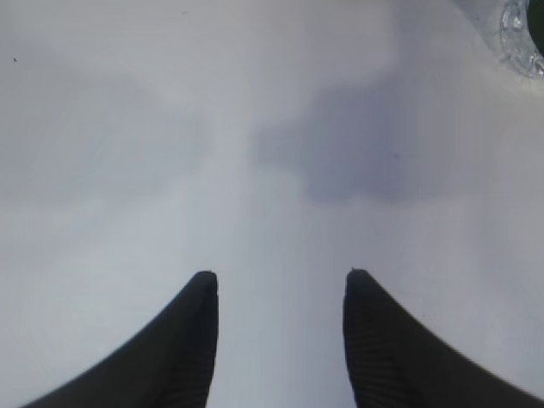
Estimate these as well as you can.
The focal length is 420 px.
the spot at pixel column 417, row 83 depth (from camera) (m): 0.24
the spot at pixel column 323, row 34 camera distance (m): 0.23
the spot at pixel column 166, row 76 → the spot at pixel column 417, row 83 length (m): 0.14
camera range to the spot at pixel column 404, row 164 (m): 0.24
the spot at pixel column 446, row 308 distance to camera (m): 0.25
